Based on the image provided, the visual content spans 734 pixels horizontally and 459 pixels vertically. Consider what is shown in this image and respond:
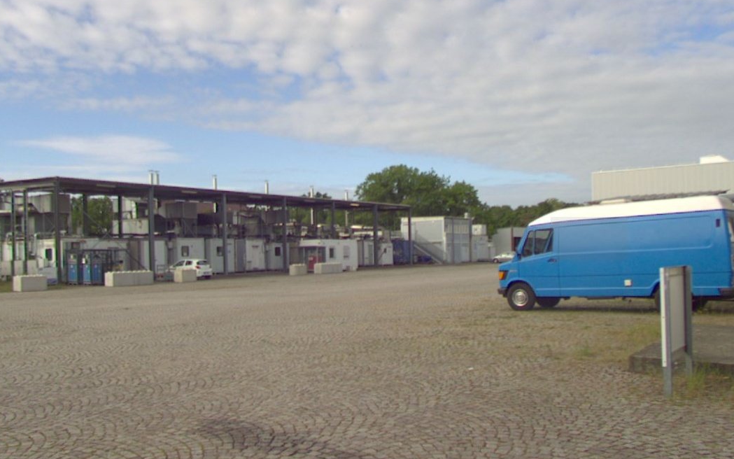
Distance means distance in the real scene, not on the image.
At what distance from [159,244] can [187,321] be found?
124 ft

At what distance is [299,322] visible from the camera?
16.2 metres

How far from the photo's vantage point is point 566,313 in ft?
56.3

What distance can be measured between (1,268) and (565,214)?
42.5 metres

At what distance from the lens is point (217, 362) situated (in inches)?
422

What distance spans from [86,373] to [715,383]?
8.07 metres

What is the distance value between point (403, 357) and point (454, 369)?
4.61ft

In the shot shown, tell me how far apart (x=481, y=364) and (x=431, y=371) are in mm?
911

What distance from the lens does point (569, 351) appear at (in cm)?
1049

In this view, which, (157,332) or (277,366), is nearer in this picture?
(277,366)

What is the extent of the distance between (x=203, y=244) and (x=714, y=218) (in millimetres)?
46989

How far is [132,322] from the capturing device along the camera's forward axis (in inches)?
689

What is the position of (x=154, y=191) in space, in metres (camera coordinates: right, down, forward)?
(-15.81, -2.78, 50.45)

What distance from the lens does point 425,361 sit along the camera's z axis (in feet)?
33.5

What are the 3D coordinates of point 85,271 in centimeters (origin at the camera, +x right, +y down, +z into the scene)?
(-1781, 252, 4251)

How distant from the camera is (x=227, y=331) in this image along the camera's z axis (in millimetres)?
15146

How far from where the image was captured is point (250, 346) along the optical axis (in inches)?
496

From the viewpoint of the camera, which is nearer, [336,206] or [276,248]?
[276,248]

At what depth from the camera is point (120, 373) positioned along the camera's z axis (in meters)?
10.0

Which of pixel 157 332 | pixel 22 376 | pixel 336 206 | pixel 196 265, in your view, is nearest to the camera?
pixel 22 376

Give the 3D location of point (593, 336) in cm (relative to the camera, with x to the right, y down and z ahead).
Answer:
(380, 179, 1236)

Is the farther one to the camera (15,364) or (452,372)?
(15,364)

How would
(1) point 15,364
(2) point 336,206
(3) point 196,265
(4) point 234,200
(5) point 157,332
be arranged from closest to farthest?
(1) point 15,364 → (5) point 157,332 → (3) point 196,265 → (4) point 234,200 → (2) point 336,206
